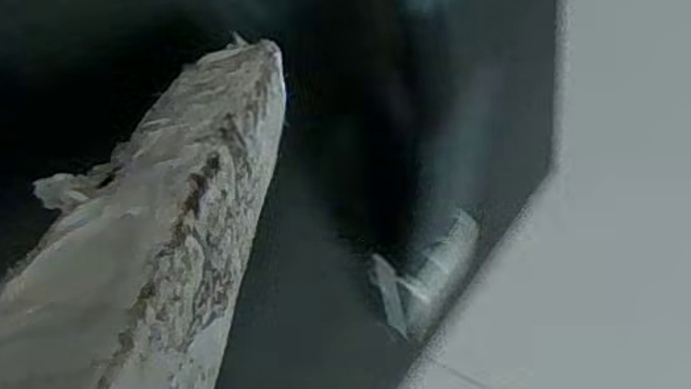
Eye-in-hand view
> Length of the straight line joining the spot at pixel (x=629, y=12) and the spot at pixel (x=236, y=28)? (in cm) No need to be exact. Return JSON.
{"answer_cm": 33}
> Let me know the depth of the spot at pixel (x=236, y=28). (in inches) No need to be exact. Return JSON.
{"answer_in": 5}
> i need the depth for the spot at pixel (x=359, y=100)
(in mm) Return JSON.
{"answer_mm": 152}
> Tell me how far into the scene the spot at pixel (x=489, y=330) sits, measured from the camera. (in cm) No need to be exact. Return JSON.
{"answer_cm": 49}
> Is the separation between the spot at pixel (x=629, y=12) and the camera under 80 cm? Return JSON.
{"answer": true}
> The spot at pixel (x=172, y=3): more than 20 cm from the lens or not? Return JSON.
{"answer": false}
